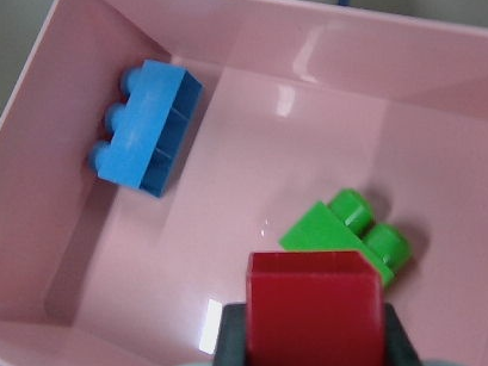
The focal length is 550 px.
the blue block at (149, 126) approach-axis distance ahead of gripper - 24.7 centimeters
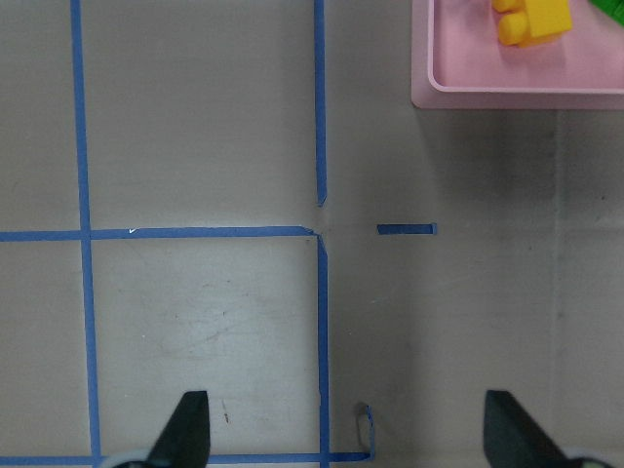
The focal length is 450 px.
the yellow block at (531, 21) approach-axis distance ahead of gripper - 27.7 centimeters
